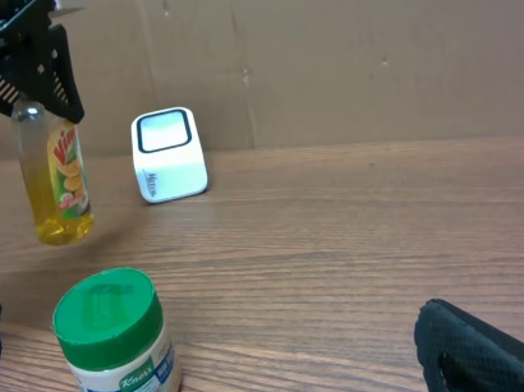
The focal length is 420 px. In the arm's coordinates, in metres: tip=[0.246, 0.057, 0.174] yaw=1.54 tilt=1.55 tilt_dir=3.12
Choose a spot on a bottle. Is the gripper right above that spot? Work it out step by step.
Bottle: at (50, 157)
Where the gripper would land: below the picture
Error right in the picture ≈ -0.158 m
Error up in the picture ≈ 0.250 m
Picture right, in the arm's axes = (cos(yaw), sin(yaw)) = (cos(1.54), sin(1.54)) = (0.031, 1.000)
Picture up, in the arm's axes = (-sin(yaw), cos(yaw)) = (-1.000, 0.031)
Move = error right × picture right + error up × picture up = -0.158 × (0.031, 1.000) + 0.250 × (-1.000, 0.031) = (-0.255, -0.150) m
Target = tip + move = (0.246, 0.057) + (-0.255, -0.150) = (-0.009, -0.093) m
Distance to move = √((-0.255)² + (-0.150)²) = 0.296 m
Lined up (within 0.02 m)? 0.296 ≥ 0.02, so no
